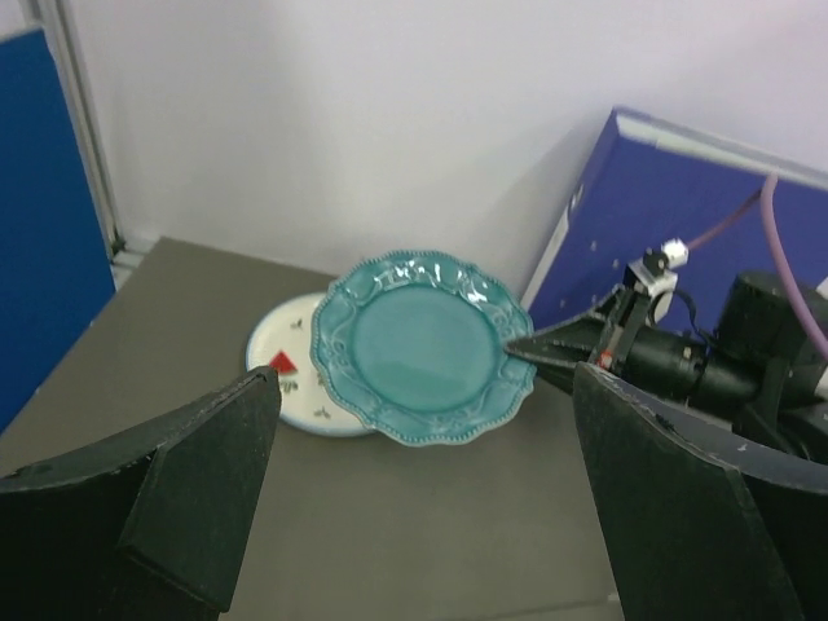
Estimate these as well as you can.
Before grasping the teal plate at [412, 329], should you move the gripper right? No
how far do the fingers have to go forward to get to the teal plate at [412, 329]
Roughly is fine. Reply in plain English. The teal plate at [412, 329] lies ahead of the gripper tips, along the gripper axis, by 21cm.
